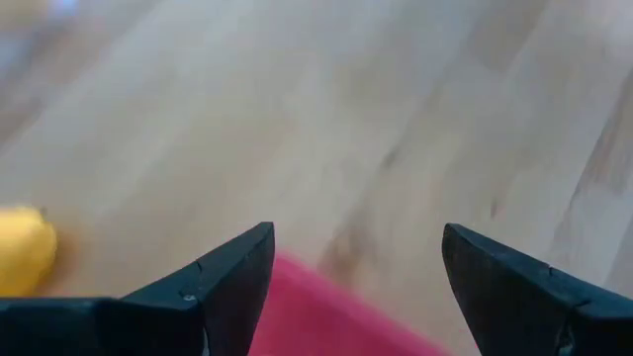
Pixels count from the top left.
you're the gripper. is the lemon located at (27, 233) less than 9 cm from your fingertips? no
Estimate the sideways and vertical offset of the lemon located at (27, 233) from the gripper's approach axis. left: 18.7 cm and down: 4.0 cm
